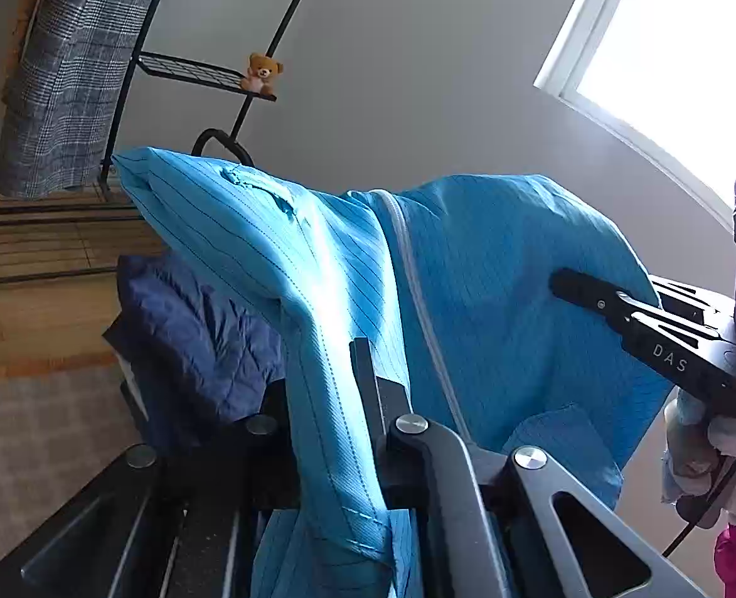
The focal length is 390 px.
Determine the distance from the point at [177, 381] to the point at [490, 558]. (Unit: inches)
9.2 in.
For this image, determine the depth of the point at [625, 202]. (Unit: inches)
30.3 in.
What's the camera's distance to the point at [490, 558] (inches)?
1.9 in.
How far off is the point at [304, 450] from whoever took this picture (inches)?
2.8 in.
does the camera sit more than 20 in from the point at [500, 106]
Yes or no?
Yes.
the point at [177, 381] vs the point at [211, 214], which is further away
The point at [177, 381].
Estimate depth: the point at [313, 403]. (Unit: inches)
3.0 in.
